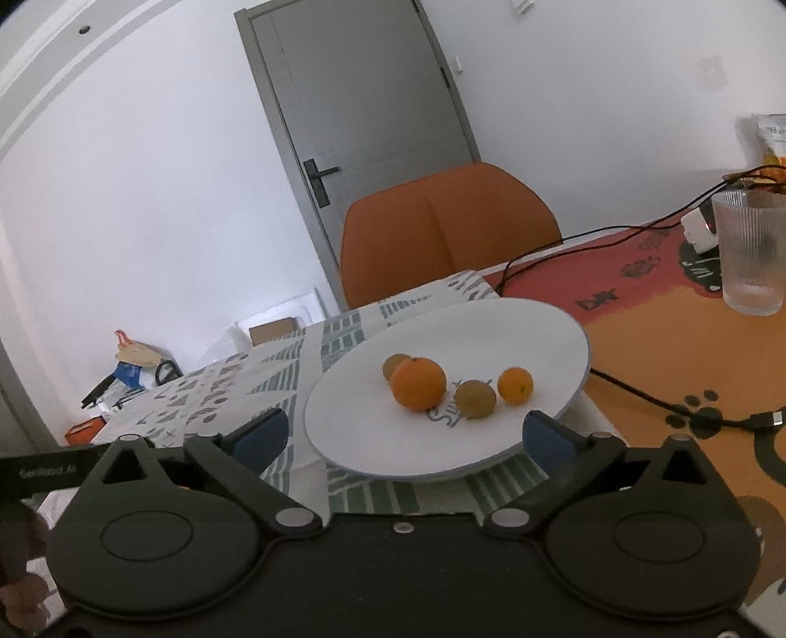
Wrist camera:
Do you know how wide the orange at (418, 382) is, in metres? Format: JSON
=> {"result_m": 0.04}
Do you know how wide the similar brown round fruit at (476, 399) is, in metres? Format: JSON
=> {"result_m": 0.03}
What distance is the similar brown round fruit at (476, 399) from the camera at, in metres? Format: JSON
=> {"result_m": 0.23}
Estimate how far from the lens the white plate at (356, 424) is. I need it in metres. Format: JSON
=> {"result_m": 0.26}
